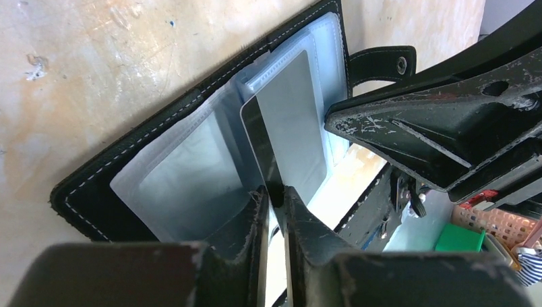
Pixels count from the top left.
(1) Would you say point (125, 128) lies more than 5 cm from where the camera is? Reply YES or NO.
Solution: YES.
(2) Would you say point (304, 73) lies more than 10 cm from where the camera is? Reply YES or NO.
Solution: YES.
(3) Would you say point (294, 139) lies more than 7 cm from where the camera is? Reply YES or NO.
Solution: YES.
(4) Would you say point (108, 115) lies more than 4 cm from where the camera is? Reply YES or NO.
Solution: YES.
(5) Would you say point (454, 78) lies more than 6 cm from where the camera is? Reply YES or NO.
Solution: YES.
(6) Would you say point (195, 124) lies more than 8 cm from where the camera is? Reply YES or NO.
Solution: YES.
